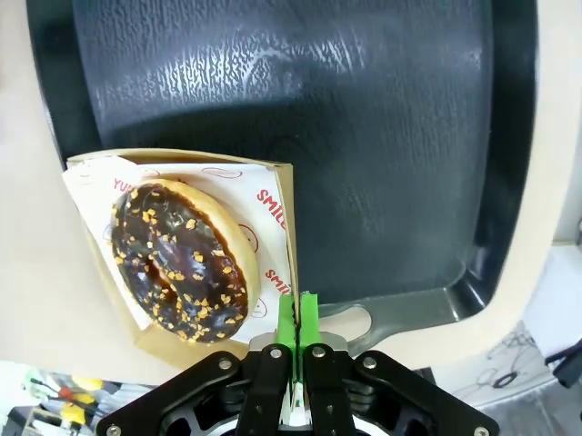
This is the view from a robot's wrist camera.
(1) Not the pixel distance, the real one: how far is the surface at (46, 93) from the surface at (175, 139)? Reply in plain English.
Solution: The actual distance between the surface at (46, 93) and the surface at (175, 139) is close to 8.7 cm.
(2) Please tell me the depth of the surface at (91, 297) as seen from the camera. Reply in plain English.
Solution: The range from the camera to the surface at (91, 297) is 26.0 cm.
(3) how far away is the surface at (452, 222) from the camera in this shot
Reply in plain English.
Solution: From where the picture was taken, the surface at (452, 222) is about 21.8 cm away.
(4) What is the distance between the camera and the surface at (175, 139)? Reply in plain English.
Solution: In this image, the depth of the surface at (175, 139) is roughly 18.2 cm.
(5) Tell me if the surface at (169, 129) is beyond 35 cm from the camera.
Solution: no
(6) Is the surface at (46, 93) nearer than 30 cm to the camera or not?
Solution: yes
